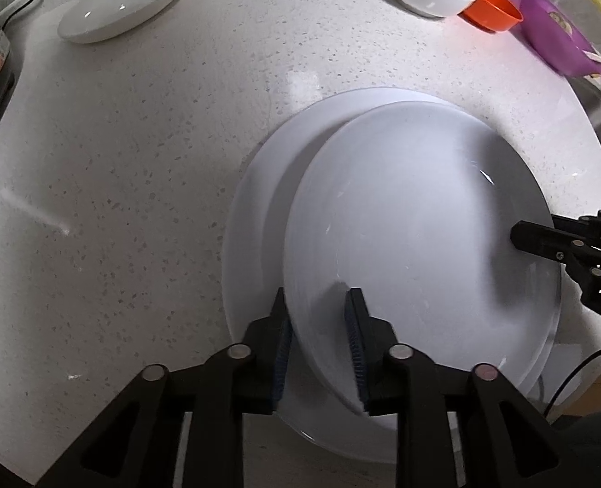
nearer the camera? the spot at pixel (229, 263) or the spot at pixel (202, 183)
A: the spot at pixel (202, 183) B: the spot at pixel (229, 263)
B: the spot at pixel (229, 263)
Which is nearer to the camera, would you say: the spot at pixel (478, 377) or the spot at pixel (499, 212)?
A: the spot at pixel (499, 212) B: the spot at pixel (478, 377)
B: the spot at pixel (478, 377)
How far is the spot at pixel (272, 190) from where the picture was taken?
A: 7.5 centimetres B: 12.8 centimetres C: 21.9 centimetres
B: 12.8 centimetres
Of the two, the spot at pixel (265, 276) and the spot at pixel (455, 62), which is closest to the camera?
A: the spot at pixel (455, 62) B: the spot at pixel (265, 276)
B: the spot at pixel (265, 276)
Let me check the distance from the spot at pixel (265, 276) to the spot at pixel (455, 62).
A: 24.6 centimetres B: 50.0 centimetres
A: 24.6 centimetres
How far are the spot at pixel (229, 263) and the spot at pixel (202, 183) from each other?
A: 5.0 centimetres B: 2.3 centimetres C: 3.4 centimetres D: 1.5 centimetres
A: 5.0 centimetres
